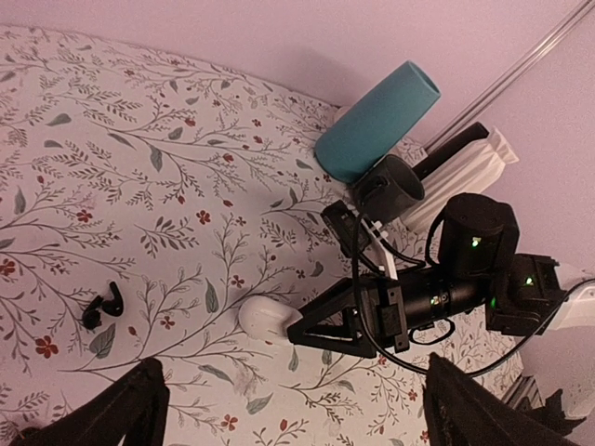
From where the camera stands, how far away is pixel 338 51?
1.834ft

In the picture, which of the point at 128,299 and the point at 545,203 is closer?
the point at 128,299

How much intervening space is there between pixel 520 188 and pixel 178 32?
33.84 inches

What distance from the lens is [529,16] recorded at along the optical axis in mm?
523

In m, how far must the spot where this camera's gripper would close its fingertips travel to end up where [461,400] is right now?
0.052

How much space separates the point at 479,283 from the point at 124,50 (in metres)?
0.567

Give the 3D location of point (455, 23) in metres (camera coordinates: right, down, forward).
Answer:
(0.347, -0.421, 0.537)

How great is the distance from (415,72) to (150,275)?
399 millimetres

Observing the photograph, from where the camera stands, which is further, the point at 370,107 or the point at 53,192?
the point at 370,107

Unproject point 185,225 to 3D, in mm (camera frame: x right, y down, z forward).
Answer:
(-113, 7, 317)

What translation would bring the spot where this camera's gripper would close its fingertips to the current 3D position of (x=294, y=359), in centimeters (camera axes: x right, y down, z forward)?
(-0.1, 9.1, 20.8)

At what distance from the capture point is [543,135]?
2.086 feet

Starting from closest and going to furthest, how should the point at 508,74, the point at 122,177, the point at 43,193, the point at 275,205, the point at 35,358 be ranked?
the point at 35,358 → the point at 43,193 → the point at 122,177 → the point at 275,205 → the point at 508,74

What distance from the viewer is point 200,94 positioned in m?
0.445

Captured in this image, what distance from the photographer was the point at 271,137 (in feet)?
1.573

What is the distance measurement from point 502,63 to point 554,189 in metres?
0.361

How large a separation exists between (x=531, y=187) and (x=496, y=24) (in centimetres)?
41.8

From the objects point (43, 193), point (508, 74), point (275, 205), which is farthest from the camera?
point (508, 74)

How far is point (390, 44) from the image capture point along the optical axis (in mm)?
566

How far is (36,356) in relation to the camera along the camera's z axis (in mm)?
172

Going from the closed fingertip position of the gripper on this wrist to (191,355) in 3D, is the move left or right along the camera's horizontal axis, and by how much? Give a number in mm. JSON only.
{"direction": "left", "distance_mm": 90}

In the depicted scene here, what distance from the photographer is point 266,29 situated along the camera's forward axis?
48.2cm

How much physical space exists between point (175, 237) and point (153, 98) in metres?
0.215

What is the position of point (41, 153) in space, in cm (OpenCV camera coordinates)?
(-26.3, -6.7, 25.3)

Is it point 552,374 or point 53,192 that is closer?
point 53,192

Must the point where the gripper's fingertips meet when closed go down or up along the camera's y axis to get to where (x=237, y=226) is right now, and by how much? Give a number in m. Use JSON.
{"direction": "up", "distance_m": 0.043}

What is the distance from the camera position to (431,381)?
87mm
